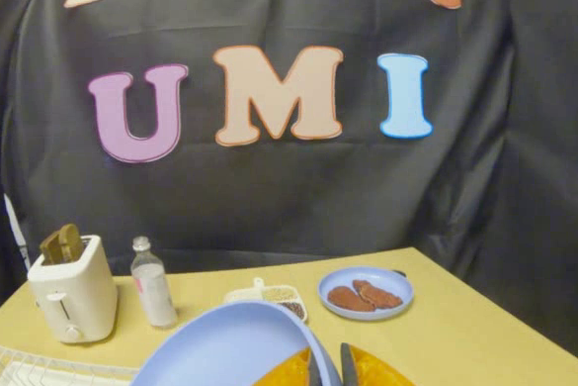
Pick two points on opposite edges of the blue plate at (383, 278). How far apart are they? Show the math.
Physical span ≈ 19.6 cm
Edges: (318, 293), (413, 293)
Span in the image = 413 - 318 = 95 px
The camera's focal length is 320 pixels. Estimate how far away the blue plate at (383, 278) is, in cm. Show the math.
Depth = focal length * physical span / span in the image = 320 * 19.6 / 95 = 66.0 cm
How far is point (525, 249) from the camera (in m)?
0.951
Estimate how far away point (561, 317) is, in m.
0.826
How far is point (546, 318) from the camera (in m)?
0.875
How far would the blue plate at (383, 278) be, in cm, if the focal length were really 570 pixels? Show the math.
Depth = focal length * physical span / span in the image = 570 * 19.6 / 95 = 117.6 cm
